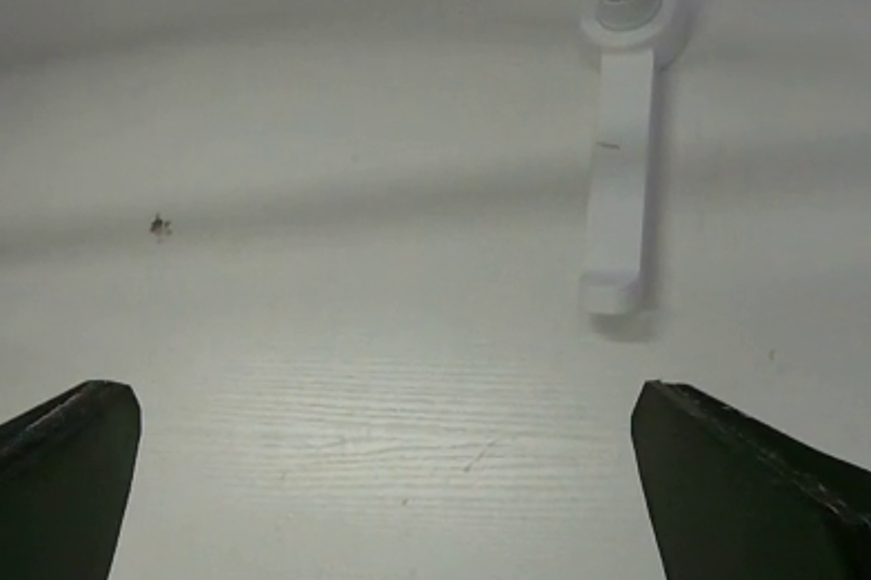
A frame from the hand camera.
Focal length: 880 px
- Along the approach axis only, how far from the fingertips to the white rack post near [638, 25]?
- 34.1 centimeters more.
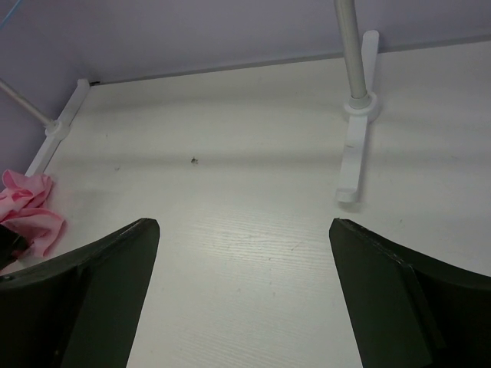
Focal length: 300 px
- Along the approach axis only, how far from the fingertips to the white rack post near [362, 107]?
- 33.5 centimeters more.
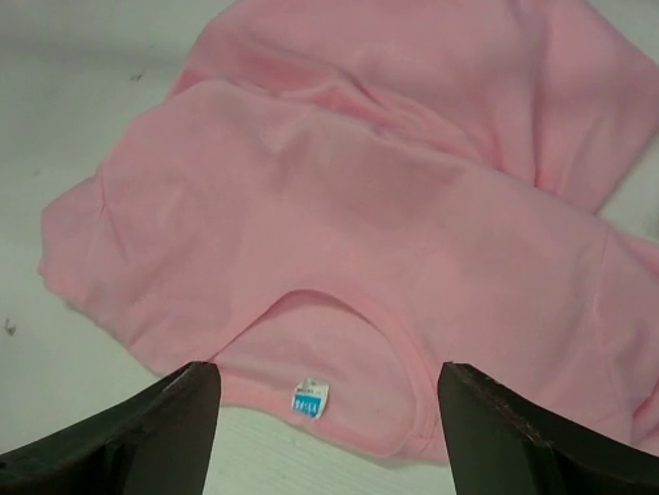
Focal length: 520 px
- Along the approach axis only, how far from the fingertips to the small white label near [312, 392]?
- 11.3 centimeters more.
